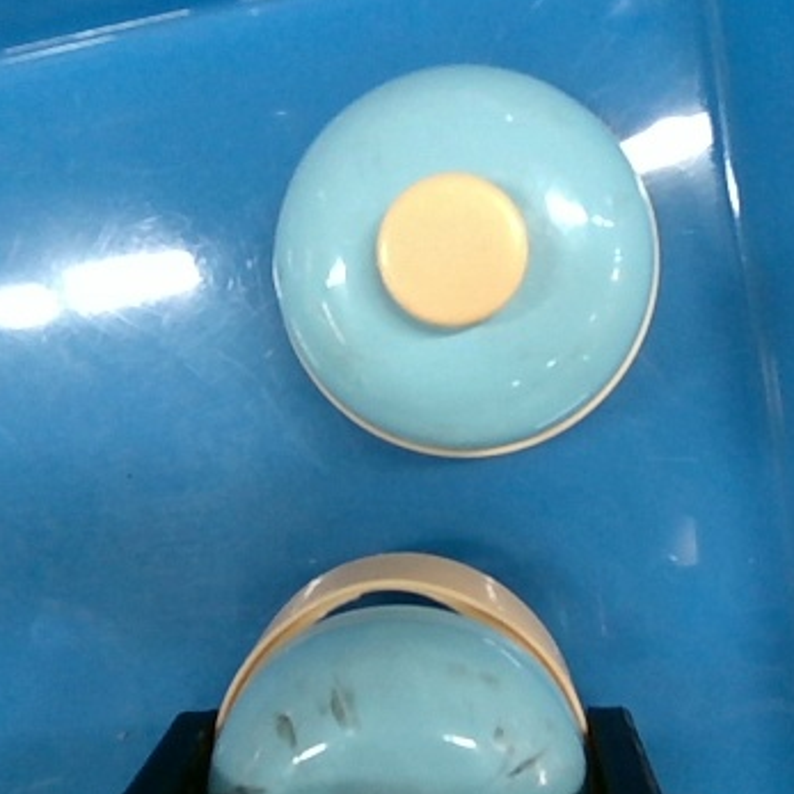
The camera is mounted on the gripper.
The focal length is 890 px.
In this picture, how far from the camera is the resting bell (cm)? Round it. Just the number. 12
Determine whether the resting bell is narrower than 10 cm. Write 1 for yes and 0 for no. 1
